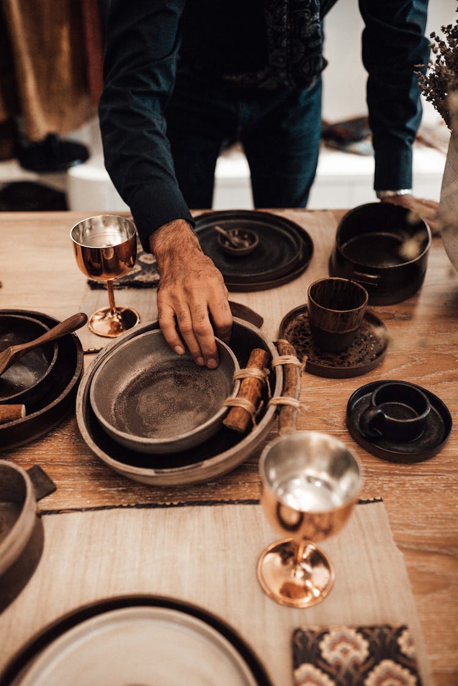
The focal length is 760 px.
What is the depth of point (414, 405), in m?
0.903
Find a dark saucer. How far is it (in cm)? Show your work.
Location: (345, 360)
Opposite edges: (279, 336), (385, 352)
Apparent span = √((385 - 279)² + (352 - 336)²) = 107 px
Physical span ≈ 14.1 cm
Depth = focal length × physical span / apparent span = 760 × 14.1 / 107 = 100.1 cm
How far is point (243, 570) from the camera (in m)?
0.763
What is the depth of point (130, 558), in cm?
77.4
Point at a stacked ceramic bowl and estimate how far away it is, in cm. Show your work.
Location: (168, 407)
Opposite edges: (76, 416), (279, 393)
Apparent span = √((279 - 76)² + (416 - 393)²) = 204 px
Physical span ≈ 24.1 cm
Depth = focal length × physical span / apparent span = 760 × 24.1 / 204 = 89.8 cm
